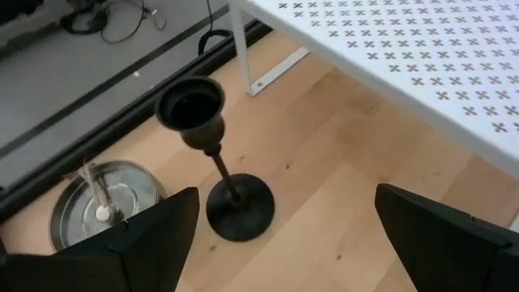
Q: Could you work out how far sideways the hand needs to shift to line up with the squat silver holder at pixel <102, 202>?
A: left by 4.9 inches
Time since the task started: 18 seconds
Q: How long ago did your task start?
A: 18 seconds ago
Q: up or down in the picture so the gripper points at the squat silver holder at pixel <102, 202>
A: down
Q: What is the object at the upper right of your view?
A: A white perforated rack
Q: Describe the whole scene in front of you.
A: A black candlestick-like holder with a round base stands on a light wooden surface, next to a round silver dish-shaped holder. A white rack with a patterned perforated top is at the upper right, and a cable lies in the grey area at the upper left. Two dark gripper fingers reach in from the bottom of the view.
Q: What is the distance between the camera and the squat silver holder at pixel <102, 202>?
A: 7.3 inches
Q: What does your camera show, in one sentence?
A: It shows a black candlestick-like holder and a round silver holder on a wooden surface, with a white perforated rack to the right and your dark gripper fingers at the bottom.
